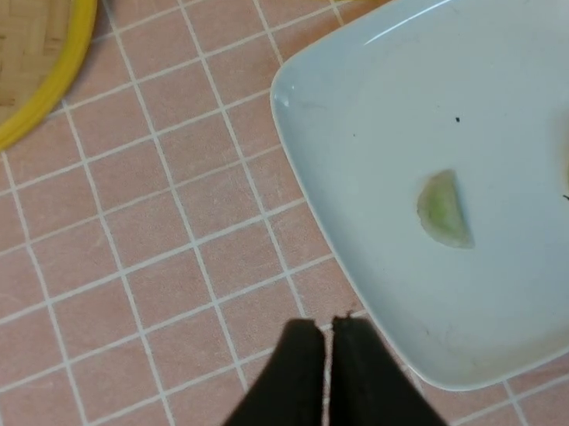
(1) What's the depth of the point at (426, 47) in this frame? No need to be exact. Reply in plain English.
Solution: About 45 centimeters from the camera.
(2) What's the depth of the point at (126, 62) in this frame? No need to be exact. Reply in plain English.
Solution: About 47 centimeters from the camera.
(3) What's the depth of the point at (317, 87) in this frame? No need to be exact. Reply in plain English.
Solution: About 44 centimeters from the camera.
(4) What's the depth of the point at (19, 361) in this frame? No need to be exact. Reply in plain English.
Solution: About 43 centimeters from the camera.
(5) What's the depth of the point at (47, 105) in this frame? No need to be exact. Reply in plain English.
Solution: About 46 centimeters from the camera.
